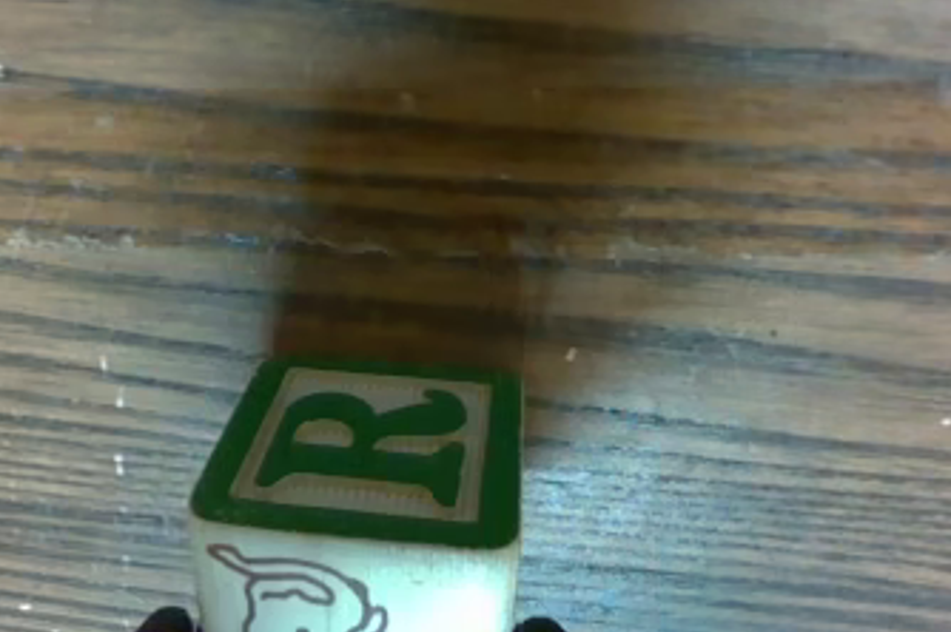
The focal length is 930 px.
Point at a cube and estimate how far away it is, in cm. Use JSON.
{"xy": [360, 488], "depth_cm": 8.7}
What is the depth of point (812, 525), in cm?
10.9
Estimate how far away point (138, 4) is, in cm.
9.1
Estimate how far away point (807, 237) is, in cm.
9.2
